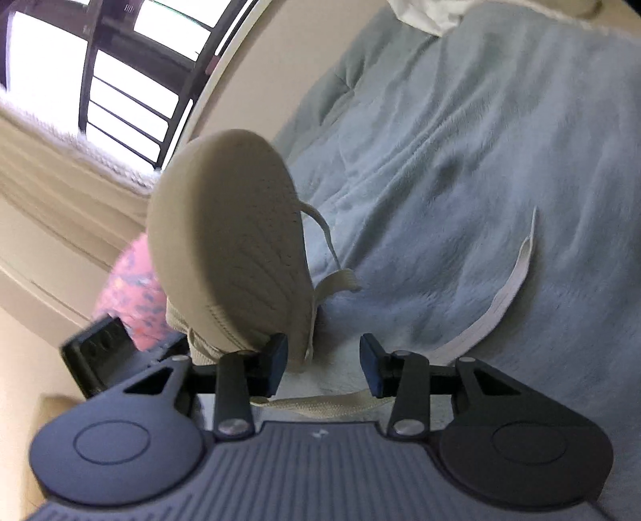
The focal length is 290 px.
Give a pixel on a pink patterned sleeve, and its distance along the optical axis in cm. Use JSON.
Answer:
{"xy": [132, 297], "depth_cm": 69.4}

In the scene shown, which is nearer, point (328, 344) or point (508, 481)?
point (508, 481)

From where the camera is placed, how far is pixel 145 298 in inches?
27.54

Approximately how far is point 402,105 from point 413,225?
20.1 centimetres

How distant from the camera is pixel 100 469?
0.109 feet

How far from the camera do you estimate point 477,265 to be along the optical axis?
162 mm

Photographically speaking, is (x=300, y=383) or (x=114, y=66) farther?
(x=114, y=66)

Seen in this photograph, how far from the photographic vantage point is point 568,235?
108 millimetres

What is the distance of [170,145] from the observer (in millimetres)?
908

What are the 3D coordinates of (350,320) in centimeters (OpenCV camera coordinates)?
(2.3, 3.9, 23.7)

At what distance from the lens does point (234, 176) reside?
11.7 cm

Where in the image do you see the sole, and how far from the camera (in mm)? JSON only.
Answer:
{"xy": [228, 241], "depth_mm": 118}

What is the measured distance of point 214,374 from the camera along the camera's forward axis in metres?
0.086

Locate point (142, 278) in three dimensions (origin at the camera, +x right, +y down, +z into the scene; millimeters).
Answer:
(-499, 22, 727)

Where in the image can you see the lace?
(321, 405)

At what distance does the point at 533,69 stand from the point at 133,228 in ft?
4.557

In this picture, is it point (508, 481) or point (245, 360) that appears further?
point (245, 360)

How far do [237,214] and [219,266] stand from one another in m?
0.024

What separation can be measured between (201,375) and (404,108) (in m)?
0.358

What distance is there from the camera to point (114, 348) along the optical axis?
0.770ft
